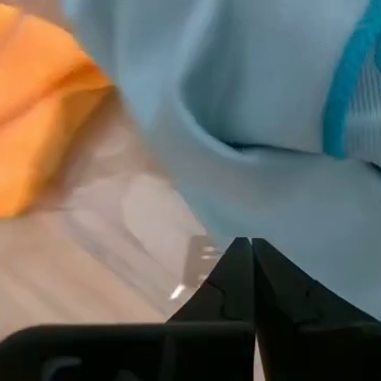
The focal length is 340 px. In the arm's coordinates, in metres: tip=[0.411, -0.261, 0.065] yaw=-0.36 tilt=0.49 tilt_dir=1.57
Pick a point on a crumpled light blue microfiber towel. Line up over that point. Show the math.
Crumpled light blue microfiber towel: at (311, 159)
Where the gripper would land: (267, 241)
Error right in the image: about 0.020 m
Error up in the image: about 0.033 m
Image right, in the arm's axes = (cos(yaw), sin(yaw)) = (cos(-0.36), sin(-0.36)) = (0.936, -0.352)
Image up, in the arm's axes = (-sin(yaw), cos(yaw)) = (0.352, 0.936)
Move = error right * image right + error up * image up = 0.020 * (0.936, -0.352) + 0.033 * (0.352, 0.936) = (0.030, 0.024) m
Target = tip + move = (0.411, -0.261) + (0.030, 0.024) = (0.441, -0.237) m
Length of the move = sqrt(0.030^2 + 0.024^2) = 0.038 m
Lined up before moving (within 0.02 m)? 0.038 >= 0.02, so no
